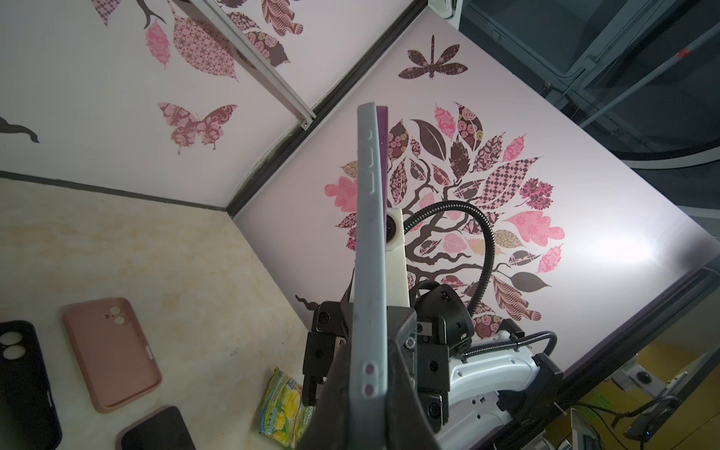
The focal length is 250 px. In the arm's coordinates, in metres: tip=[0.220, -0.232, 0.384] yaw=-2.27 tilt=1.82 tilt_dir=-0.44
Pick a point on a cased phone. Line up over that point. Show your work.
Cased phone: pixel (368, 253)
Where the gripper would land: below the picture
Offset right in the picture ≈ -0.026 m
Offset up in the picture ≈ -0.002 m
Picture right, in the arm's axes = (cos(yaw), sin(yaw)) = (cos(-2.27), sin(-2.27)) = (-0.644, -0.765)
Picture up, in the arm's axes = (-sin(yaw), cos(yaw)) = (0.765, -0.644)
Move = offset right × picture right + offset up × picture up = -0.026 × (-0.644, -0.765) + (-0.002) × (0.765, -0.644) = (0.015, 0.021) m
Goal = tip + move = (0.220, -0.232) + (0.015, 0.021) = (0.235, -0.211) m
Length of the move = √(0.015² + 0.021²) = 0.026 m
Lined up already (within 0.02 m)? 0.026 ≥ 0.02, so no
